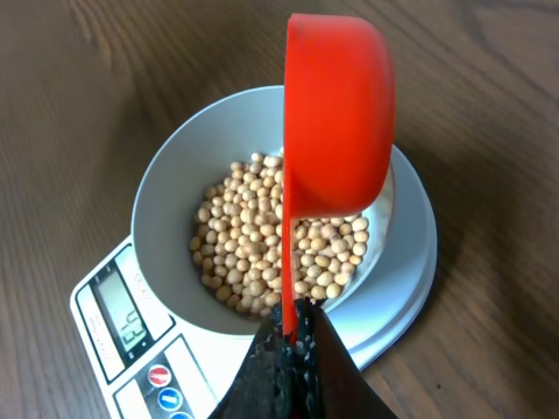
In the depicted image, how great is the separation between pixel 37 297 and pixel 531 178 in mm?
341

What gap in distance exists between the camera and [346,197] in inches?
4.21

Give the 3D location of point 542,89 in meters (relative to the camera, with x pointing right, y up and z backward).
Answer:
(0.168, 0.077, -0.237)

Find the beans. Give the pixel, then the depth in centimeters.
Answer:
[253,250], 18.8 centimeters

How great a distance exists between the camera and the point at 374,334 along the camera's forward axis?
17.4cm

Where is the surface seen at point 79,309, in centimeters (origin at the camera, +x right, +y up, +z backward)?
(-13.0, -6.5, -24.7)

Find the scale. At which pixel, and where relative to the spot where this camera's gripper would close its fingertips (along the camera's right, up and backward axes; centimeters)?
[131,349], offset (-8.8, -4.8, -12.8)

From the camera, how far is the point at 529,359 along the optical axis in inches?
7.14

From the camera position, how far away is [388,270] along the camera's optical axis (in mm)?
179

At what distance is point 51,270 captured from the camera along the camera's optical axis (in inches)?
11.26

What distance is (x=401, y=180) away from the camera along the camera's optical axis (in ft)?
0.644

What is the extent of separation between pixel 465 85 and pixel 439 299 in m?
0.148

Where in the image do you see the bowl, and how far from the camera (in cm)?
(165, 198), 19.1 cm

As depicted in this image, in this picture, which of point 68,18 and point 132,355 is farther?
point 68,18

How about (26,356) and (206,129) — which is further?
(26,356)

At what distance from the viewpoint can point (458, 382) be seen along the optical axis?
0.610 feet

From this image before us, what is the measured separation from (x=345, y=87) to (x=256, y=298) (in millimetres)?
112

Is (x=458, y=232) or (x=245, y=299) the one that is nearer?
(x=245, y=299)

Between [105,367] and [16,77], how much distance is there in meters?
0.351

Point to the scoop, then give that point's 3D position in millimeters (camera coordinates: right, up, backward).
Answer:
(340, 116), at (16, 25, -101)

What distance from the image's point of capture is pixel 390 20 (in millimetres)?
296
